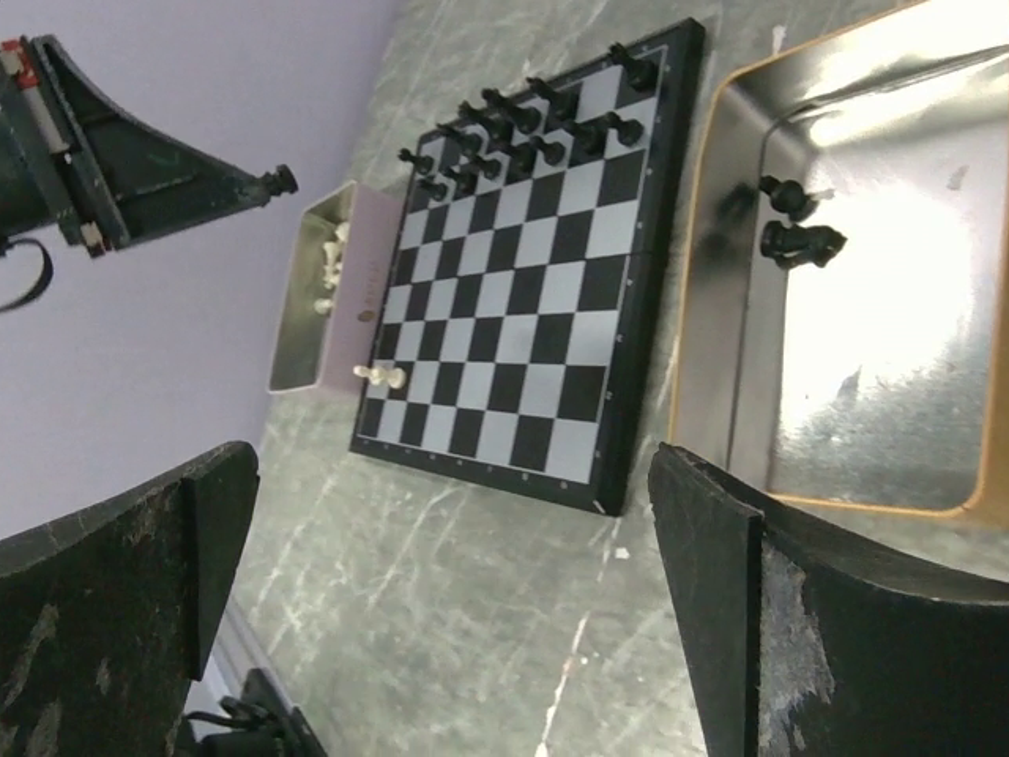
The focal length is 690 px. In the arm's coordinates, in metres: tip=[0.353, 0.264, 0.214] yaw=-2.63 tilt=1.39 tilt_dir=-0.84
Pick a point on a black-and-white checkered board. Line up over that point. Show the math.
Black-and-white checkered board: at (522, 292)
Spot straight below the gripper: (853, 558)
Offset right in the image ≈ -0.159 m
Offset up in the image ≈ 0.186 m
Image right, in the arm's axes = (cos(yaw), sin(yaw)) = (cos(-2.63), sin(-2.63)) = (-0.872, -0.490)
Image up, in the arm's axes = (-sin(yaw), cos(yaw)) = (0.490, -0.872)
Move = offset right * image right + offset up * image up = -0.159 * (-0.872, -0.490) + 0.186 * (0.490, -0.872) = (0.230, -0.084) m
Target = tip + move = (0.353, 0.264) + (0.230, -0.084) = (0.583, 0.180) m
Length of the move = sqrt(0.230^2 + (-0.084)^2) = 0.245 m
Lined up to begin with (within 0.02 m)? 0.245 >= 0.02, so no
